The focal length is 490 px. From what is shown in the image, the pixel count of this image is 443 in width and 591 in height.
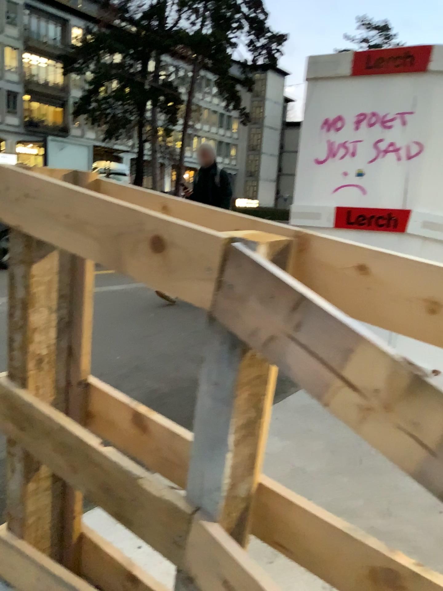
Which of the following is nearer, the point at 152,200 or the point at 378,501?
the point at 152,200

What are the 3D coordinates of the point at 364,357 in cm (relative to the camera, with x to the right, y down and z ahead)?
(20, 10, 68)

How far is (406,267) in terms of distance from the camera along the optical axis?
0.80 metres

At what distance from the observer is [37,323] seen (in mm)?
1177

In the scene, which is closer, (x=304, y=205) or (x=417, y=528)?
(x=417, y=528)

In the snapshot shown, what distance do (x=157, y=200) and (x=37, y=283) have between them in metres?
0.37

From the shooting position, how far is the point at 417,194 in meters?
3.12

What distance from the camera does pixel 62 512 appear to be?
1.33 meters

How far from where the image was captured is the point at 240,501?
0.92m

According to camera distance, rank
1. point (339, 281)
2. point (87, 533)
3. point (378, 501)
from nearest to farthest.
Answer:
point (339, 281)
point (87, 533)
point (378, 501)

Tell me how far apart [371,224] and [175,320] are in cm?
176

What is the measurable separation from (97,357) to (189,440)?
8.03 ft

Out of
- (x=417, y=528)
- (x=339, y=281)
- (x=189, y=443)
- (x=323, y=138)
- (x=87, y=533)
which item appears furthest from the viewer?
(x=323, y=138)

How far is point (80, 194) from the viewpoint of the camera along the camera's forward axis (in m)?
0.98

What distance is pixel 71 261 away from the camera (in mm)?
1176

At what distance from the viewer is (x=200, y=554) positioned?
2.92ft

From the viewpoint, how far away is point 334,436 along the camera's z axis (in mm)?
2316

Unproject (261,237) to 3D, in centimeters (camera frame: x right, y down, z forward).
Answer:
(7, -8, 81)

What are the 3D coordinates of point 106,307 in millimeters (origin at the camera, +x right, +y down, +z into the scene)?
(-1037, 163, 4438)

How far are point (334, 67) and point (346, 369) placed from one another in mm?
3137

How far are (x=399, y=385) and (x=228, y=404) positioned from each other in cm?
32

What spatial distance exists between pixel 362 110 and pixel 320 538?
2.96 m

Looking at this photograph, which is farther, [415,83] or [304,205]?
[304,205]
